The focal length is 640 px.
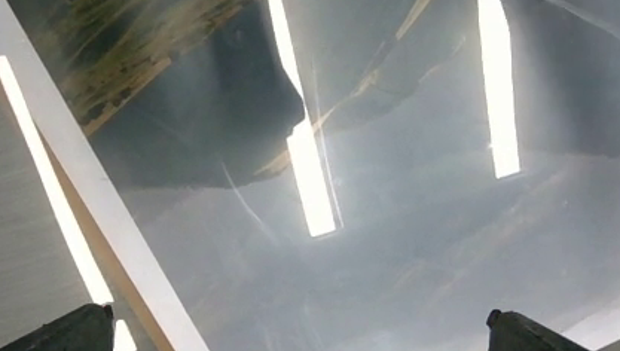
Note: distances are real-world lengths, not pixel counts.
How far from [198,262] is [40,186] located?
0.207ft

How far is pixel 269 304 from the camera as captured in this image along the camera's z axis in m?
0.260

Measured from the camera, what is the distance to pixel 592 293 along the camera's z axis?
0.296 metres

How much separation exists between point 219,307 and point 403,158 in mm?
94

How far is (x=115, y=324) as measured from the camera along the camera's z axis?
0.811ft

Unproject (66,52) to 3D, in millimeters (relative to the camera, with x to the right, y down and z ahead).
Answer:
(-79, -39, 212)

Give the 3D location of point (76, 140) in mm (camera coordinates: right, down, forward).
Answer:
(-80, -12, 222)

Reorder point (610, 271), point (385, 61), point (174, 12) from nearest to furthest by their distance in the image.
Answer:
point (174, 12) < point (385, 61) < point (610, 271)

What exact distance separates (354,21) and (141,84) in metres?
0.076

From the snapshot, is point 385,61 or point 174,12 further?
point 385,61

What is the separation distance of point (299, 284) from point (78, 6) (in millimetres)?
130

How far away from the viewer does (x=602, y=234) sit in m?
0.285

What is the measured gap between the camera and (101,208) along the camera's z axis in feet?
0.759

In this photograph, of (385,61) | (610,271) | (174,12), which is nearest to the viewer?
(174,12)

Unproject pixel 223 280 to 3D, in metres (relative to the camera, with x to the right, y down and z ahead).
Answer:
(-0.034, 0.042, 0.251)

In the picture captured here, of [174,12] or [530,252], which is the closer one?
[174,12]

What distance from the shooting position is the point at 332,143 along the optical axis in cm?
24.2

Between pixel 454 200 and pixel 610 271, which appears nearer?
pixel 454 200

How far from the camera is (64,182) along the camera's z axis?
22.5 cm

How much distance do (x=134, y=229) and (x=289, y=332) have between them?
0.257ft

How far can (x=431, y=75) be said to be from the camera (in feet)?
0.796

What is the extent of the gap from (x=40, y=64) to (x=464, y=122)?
153 mm

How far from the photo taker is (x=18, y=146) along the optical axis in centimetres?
21.8
